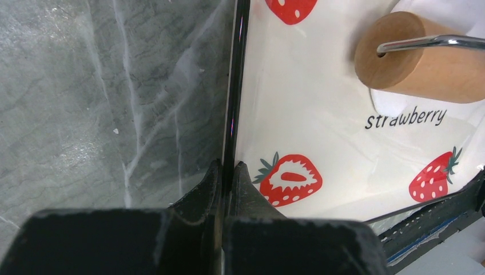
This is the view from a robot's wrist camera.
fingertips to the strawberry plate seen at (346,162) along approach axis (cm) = 3.1
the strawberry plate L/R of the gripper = right
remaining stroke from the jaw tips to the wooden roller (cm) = 2.7
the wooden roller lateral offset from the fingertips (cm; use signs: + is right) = 10.7
